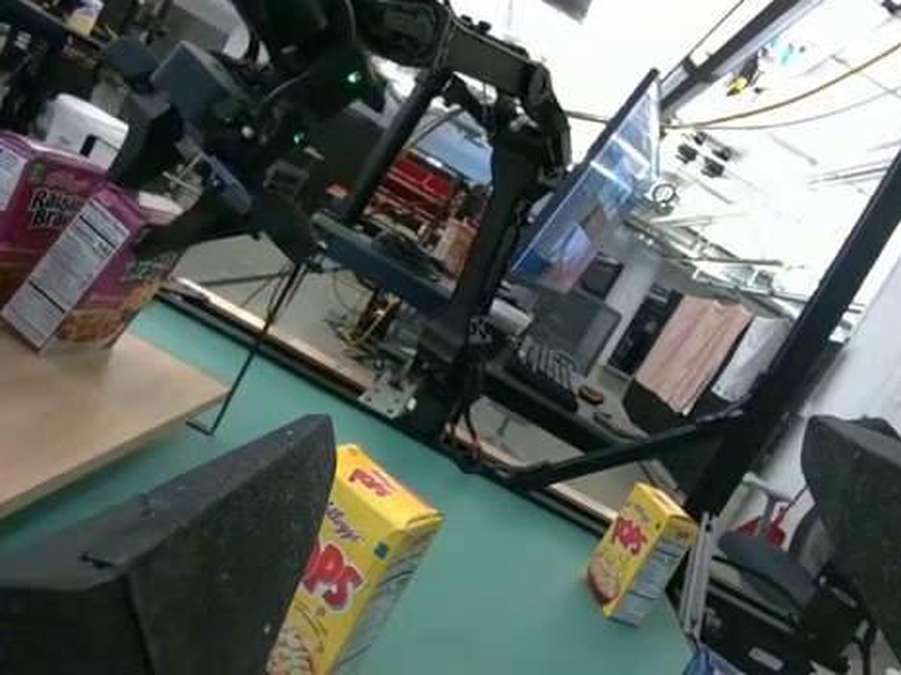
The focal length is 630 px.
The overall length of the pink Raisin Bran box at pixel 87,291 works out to 13 cm.
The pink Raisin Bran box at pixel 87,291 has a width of 8 cm.
